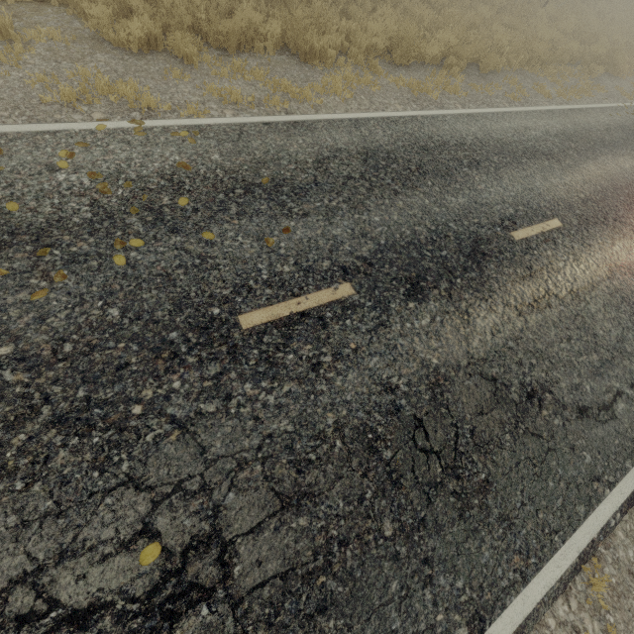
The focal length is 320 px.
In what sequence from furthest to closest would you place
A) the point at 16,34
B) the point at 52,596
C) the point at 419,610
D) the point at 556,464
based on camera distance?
the point at 16,34
the point at 556,464
the point at 419,610
the point at 52,596

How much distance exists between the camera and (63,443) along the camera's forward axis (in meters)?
2.59

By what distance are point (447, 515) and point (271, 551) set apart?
176 cm

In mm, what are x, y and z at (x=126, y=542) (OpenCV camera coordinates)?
(-1457, 1722, 2422)

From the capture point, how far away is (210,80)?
5.90 meters

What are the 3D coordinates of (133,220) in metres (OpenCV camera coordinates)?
(-2.19, -1.15, 3.77)

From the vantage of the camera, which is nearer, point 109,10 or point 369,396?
point 369,396

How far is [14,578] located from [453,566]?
11.5ft

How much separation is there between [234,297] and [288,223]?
142 centimetres

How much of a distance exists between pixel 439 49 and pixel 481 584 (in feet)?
37.3

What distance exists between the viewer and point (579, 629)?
10.4 feet

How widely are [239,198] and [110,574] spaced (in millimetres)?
4093

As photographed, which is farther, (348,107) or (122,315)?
(348,107)

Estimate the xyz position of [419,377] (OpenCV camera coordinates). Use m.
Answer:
(1.22, 0.72, 3.76)

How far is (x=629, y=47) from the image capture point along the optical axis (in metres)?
15.8

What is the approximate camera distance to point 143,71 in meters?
5.52

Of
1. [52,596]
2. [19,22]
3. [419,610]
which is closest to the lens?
[52,596]

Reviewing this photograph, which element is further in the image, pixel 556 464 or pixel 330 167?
pixel 330 167

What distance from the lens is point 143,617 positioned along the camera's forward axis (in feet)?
7.47

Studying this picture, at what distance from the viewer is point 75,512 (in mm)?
2422

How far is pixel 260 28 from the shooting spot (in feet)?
21.4

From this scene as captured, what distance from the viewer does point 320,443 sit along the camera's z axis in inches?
123

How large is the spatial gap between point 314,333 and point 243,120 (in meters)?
4.07
